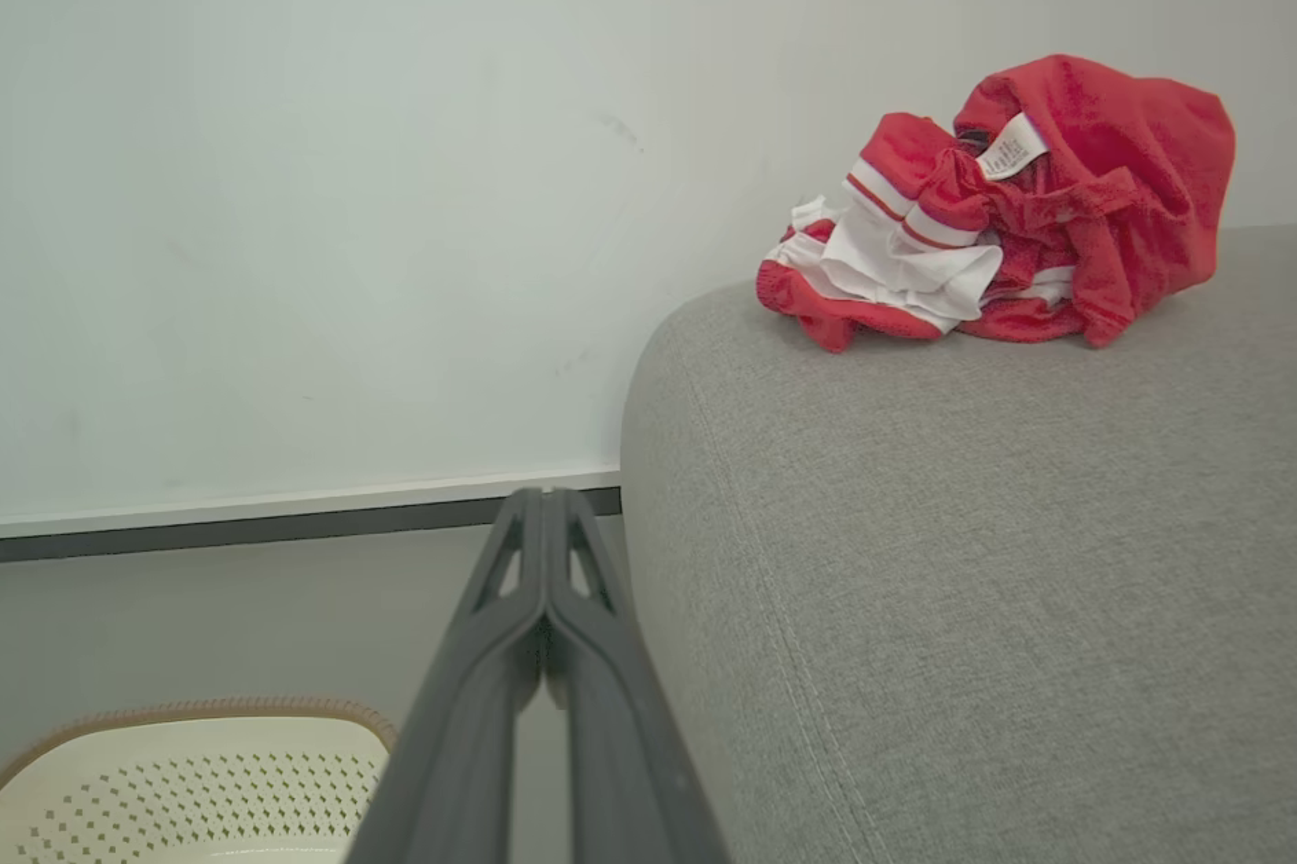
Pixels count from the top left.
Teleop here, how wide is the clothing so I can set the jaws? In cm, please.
13.4
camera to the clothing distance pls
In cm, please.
34.0
